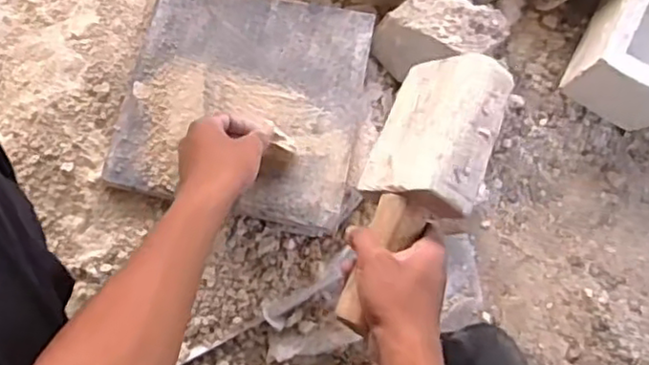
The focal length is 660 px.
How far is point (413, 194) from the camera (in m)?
0.52
